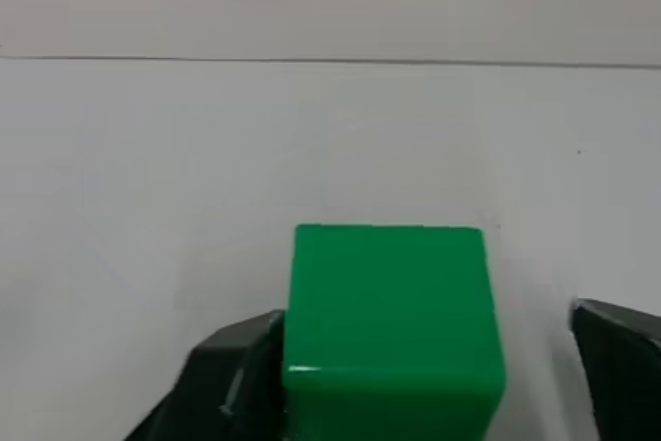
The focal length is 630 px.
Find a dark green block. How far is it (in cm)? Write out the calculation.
Pixel: (389, 342)
Opposite edges: (284, 348), (502, 352)
Size in the image = √((502 - 284)² + (352 - 348)²) = 218 px
Actual size ≈ 2.9 cm
Distance = focal length × actual size / size in the image = 630 × 2.9 / 218 = 8.4 cm
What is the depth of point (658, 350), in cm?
7.7
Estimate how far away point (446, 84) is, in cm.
17.8
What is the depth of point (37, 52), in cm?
18.8
